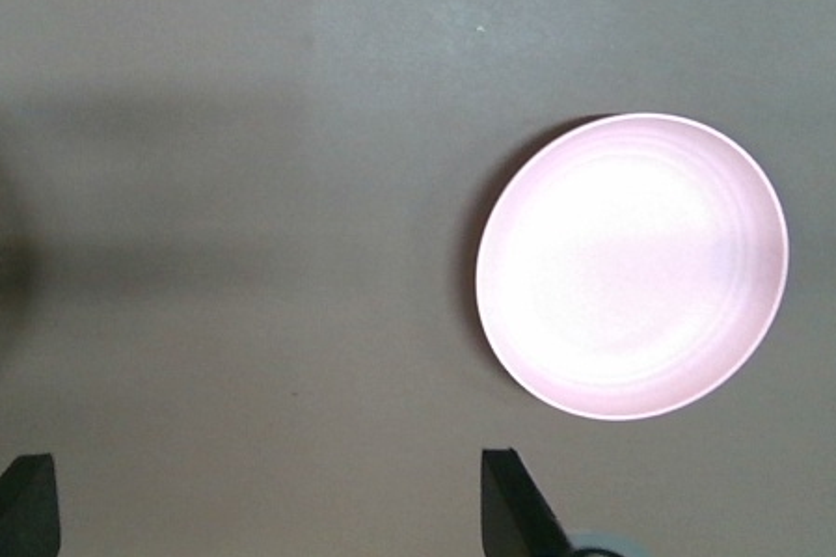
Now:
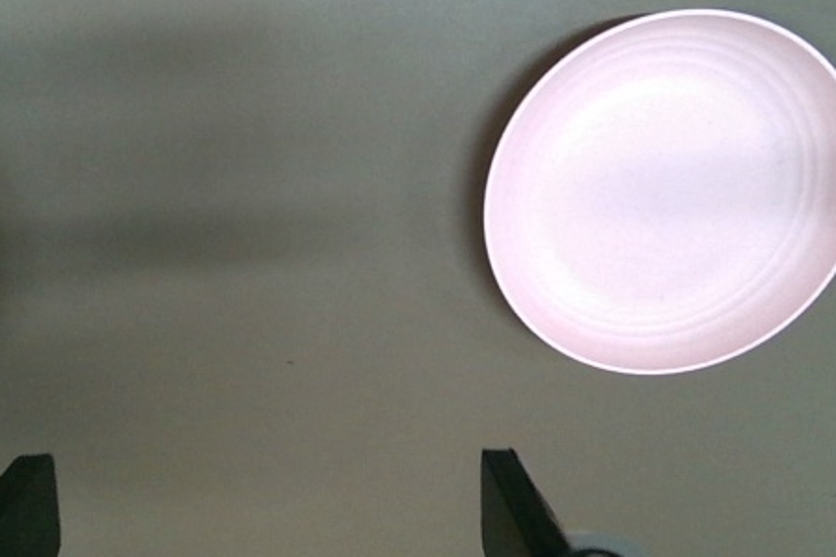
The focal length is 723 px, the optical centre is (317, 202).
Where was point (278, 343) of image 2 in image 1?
[285, 375]
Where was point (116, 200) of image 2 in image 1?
[155, 235]
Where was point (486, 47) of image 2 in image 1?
[485, 130]
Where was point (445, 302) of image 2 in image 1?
[435, 347]
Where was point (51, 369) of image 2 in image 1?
[74, 387]
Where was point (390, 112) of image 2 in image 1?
[401, 178]
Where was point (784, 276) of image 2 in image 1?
[721, 341]
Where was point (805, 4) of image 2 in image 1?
[740, 117]
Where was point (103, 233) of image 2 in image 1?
[140, 264]
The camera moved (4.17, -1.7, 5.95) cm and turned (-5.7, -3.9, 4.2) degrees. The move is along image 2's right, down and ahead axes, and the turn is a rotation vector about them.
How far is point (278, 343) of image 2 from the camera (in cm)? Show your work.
Same point in image 1: (285, 375)
Lens distortion: small
With the camera's turn undone = (285, 375) rotated by (5.7, 3.9, -4.2) degrees = (344, 301)
Disparity in x = 344 - 278 = 66 px
Pixels from centre = 344 - 317 = 27 px
Depth = (focal length × move right - pixels from centre × move ahead) / disparity = (723 × 4.17 - 27 × 5.95) / 66 = (3014.91 - 160.65) / 66 = 2854.26 / 66 = 43.2 cm
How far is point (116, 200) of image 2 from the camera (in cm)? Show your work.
Same point in image 1: (155, 235)
Lens distortion: small
With the camera's turn undone = (155, 235) rotated by (5.7, 3.9, -4.2) degrees = (206, 173)
Disparity in x = 206 - 116 = 90 px
Pixels from centre = 206 - 317 = -111 px
Depth = (focal length × move right - pixels from centre × move ahead) / disparity = (723 × 4.17 - (-111) × 5.95) / 90 = (3014.91 - (-660.45)) / 90 = 3675.36 / 90 = 40.8 cm
